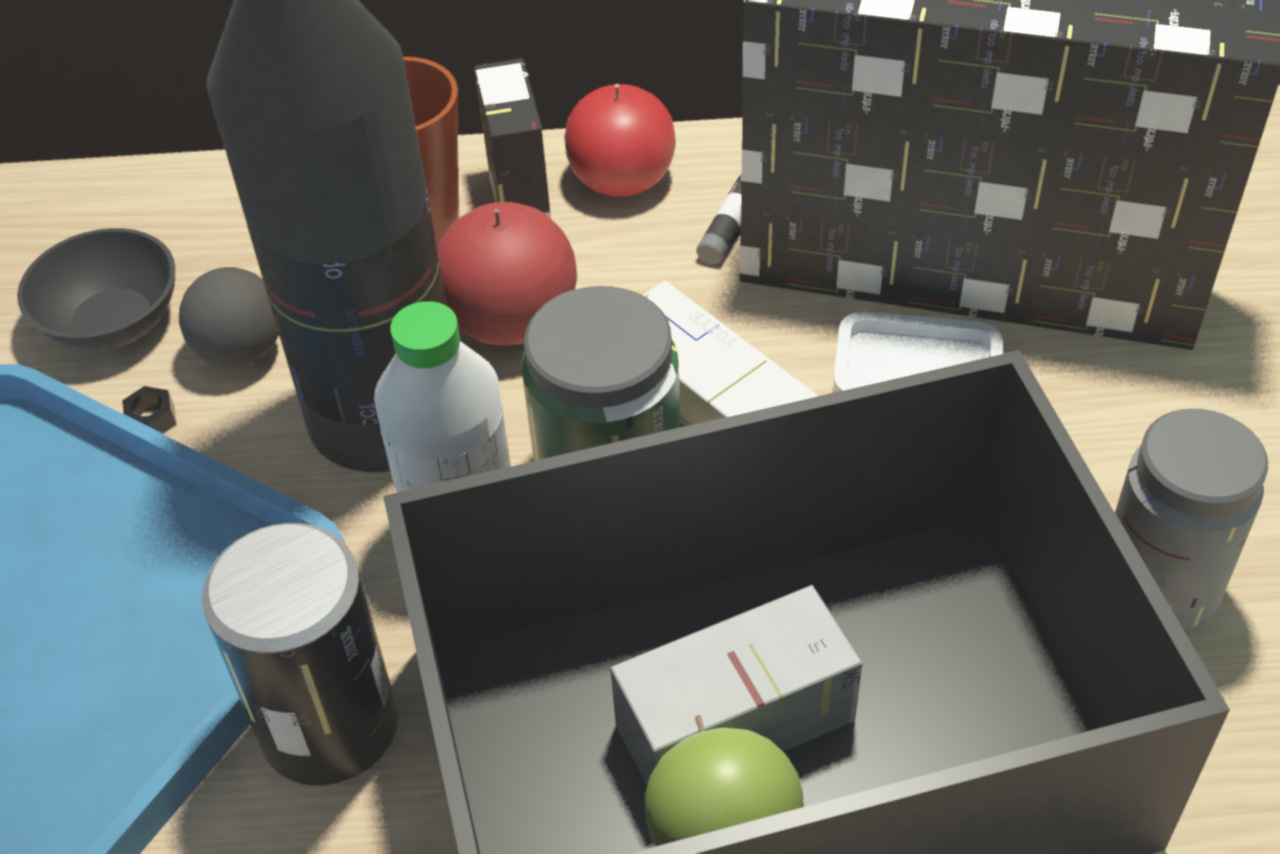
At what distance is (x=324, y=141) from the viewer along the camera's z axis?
71.0cm

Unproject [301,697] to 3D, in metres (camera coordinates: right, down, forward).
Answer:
(-0.144, 0.115, 0.696)

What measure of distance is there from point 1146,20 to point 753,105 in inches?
7.91

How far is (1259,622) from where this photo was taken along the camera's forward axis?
79.9cm

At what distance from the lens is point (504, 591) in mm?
782

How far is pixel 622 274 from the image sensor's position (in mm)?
974

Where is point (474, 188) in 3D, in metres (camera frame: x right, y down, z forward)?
(-0.104, -0.150, 1.029)

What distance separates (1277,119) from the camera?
3.429 feet

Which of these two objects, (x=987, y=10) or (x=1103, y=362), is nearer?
(x=987, y=10)

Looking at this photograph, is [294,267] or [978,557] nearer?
[294,267]

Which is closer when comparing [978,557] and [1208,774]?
[1208,774]

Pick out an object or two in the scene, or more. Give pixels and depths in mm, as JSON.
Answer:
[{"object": "jar", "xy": [598, 371], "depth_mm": 785}, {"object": "bottle", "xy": [438, 403], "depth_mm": 753}]

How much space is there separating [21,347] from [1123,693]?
64.0cm

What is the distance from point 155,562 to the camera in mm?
843

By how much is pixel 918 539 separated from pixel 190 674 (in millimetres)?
370

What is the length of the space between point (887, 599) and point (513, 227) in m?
0.286

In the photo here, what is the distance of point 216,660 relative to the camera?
0.803 meters

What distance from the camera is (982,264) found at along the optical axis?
2.978 ft
